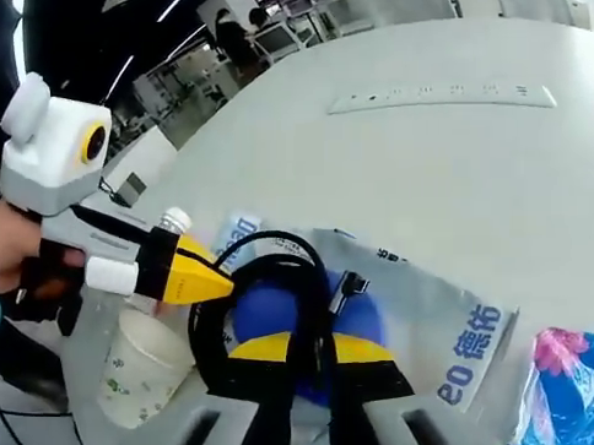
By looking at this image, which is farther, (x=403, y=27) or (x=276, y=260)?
(x=403, y=27)

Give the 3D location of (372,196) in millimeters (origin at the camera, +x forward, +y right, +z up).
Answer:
(197, 59, 20)

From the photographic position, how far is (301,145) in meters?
0.305

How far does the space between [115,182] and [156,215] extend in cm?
156.1

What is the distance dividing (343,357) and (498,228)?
0.126m

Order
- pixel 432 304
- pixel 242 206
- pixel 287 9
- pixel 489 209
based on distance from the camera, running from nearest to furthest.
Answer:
pixel 432 304 → pixel 489 209 → pixel 242 206 → pixel 287 9

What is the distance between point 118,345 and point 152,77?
19.224 feet

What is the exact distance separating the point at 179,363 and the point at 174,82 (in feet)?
18.508

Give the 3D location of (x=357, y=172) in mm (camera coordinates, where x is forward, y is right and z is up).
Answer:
(224, 54, 45)

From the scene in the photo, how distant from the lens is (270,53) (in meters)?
2.400

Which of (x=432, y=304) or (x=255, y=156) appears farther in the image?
(x=255, y=156)

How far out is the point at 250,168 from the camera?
32.7 cm

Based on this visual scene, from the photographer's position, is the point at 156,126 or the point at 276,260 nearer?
the point at 276,260

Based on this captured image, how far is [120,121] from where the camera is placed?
411.0 centimetres

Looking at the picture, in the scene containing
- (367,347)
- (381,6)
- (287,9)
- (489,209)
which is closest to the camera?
(367,347)

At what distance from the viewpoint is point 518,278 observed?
103 mm

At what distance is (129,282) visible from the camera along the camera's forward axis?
12.1cm

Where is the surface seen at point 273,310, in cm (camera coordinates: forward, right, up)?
(15.5, -1.5, -5.5)

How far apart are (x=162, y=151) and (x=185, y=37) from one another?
4.257 metres

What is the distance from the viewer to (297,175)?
26.4cm

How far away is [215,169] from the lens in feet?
1.270

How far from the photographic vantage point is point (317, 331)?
0.122 m

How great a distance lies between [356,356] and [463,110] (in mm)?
256
